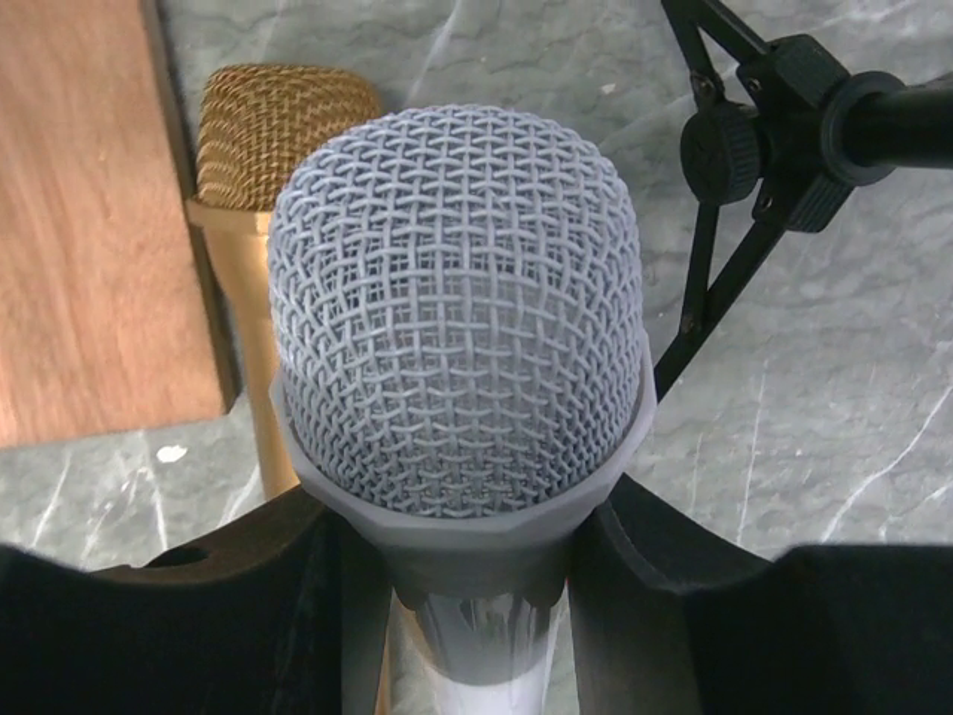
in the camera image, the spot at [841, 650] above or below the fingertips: below
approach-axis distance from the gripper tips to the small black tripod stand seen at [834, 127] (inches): 1.5
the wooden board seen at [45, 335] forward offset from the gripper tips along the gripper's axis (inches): 1.2
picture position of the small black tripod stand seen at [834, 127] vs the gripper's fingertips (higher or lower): higher
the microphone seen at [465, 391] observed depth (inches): 2.8
